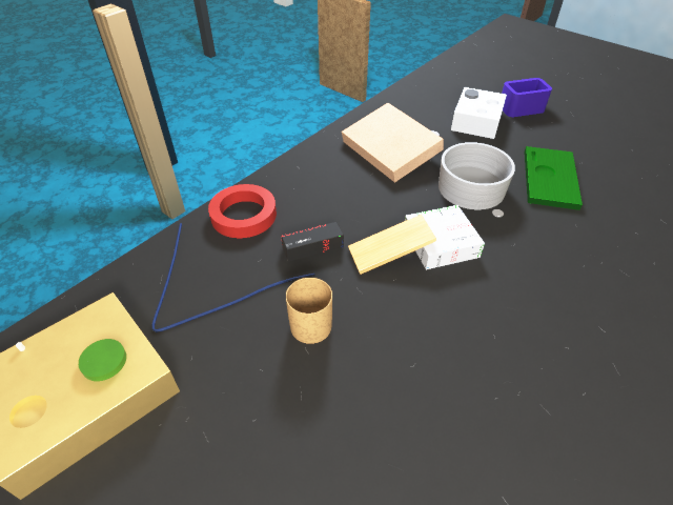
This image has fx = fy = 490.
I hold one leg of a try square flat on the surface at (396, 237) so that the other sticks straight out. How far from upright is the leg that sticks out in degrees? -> 17
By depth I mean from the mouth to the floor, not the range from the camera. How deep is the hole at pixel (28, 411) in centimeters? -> 0.9
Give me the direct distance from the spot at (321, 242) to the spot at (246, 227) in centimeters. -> 12.8
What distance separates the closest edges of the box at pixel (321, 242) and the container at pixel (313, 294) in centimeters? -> 9.9
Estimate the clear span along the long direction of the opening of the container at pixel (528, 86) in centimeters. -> 7.6
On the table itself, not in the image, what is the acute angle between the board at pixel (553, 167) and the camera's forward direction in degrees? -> 13
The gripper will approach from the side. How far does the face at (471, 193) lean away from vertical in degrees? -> 3
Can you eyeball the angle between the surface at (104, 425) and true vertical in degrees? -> 0
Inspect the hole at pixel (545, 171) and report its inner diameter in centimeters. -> 3.7
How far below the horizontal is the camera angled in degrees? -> 46
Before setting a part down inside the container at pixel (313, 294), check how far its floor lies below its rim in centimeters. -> 6.2
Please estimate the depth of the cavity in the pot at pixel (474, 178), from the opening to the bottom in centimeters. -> 4.9
